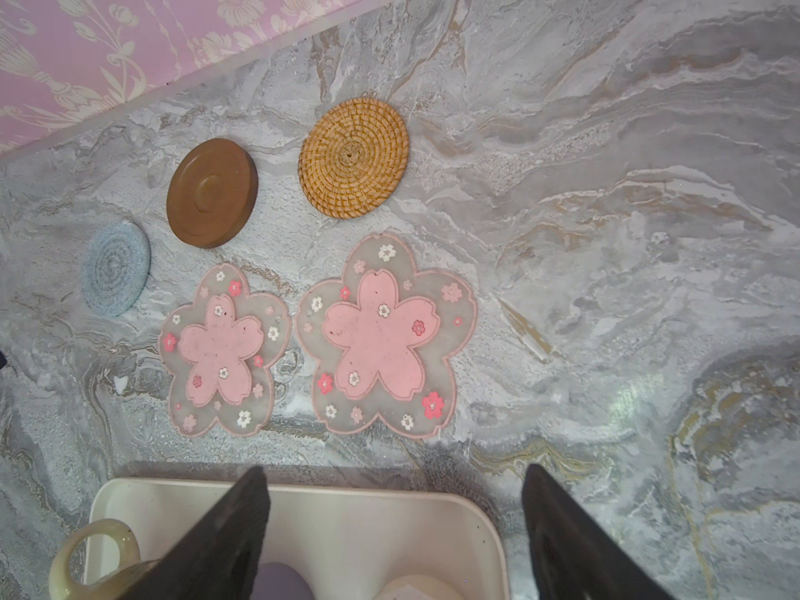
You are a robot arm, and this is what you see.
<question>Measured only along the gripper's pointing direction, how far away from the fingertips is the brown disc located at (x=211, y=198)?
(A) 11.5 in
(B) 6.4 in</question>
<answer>A</answer>
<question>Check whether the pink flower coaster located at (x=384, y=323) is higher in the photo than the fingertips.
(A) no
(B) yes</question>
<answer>B</answer>
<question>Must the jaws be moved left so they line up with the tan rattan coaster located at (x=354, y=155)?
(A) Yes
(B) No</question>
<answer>A</answer>
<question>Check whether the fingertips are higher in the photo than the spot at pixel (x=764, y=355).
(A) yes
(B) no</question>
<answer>B</answer>
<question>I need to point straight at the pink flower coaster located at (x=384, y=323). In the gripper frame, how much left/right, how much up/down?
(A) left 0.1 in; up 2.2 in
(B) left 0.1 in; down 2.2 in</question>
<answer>B</answer>
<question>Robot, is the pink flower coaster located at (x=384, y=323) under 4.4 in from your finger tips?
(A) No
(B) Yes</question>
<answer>A</answer>
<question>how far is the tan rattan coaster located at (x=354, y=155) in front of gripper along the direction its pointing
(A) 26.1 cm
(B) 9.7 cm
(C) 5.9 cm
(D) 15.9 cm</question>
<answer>A</answer>
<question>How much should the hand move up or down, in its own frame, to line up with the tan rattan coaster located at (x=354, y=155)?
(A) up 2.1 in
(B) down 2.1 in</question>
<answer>A</answer>
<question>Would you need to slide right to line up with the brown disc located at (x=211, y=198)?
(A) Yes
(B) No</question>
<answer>B</answer>
